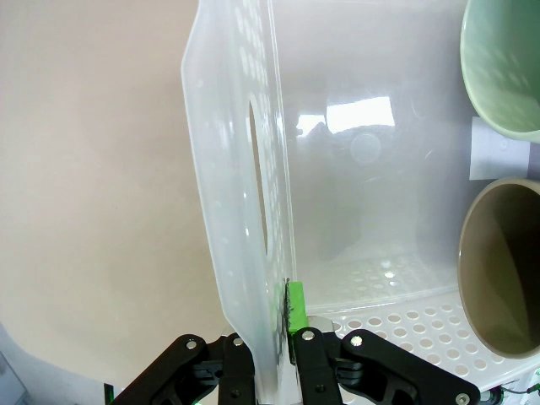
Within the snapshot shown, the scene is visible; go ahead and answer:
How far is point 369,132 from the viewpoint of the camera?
0.178 m

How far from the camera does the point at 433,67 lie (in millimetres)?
161

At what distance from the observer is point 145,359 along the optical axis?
25.3 centimetres

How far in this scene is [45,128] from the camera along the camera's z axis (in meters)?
0.181

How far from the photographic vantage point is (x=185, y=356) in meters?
0.089

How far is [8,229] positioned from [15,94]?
13.5cm

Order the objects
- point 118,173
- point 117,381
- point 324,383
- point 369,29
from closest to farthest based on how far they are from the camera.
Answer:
point 324,383
point 369,29
point 118,173
point 117,381

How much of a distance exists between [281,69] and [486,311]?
8.27 inches

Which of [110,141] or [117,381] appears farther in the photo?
[117,381]

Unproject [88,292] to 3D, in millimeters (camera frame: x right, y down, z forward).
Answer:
(-161, 76, 232)

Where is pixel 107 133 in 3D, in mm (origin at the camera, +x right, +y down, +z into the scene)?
(-106, -48, 177)

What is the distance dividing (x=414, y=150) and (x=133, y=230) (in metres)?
0.197

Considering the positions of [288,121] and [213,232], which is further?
[288,121]

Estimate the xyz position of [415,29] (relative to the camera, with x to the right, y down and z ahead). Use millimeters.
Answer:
(91, -111, 153)

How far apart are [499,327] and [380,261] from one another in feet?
0.345

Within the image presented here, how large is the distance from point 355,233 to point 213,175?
0.152 m

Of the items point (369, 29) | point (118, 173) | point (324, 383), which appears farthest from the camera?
point (118, 173)

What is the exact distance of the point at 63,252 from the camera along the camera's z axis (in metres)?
0.220

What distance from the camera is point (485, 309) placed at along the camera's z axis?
166 mm

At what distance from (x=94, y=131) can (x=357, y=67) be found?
173 mm

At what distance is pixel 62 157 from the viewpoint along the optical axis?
0.188m

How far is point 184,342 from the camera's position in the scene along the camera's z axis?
9.6 cm

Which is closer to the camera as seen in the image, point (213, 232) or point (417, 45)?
point (213, 232)
